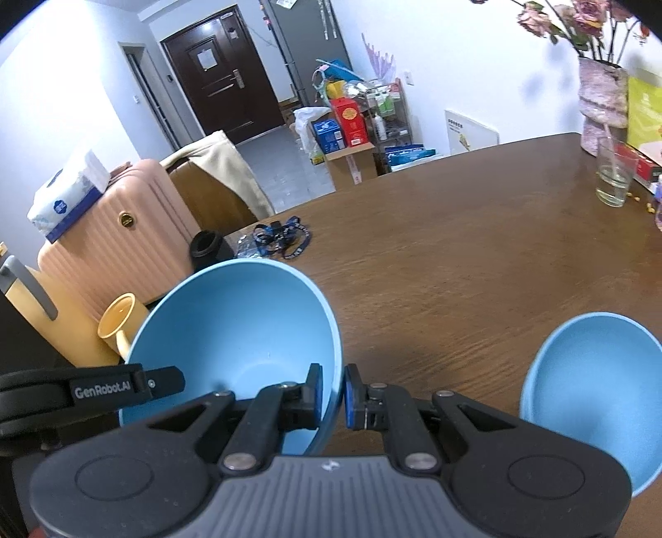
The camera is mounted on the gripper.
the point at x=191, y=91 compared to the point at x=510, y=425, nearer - the point at x=510, y=425
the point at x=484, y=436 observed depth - 61 millimetres
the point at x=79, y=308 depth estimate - 410 millimetres
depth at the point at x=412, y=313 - 362 millimetres
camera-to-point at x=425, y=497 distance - 45 millimetres
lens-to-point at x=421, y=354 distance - 323 millimetres
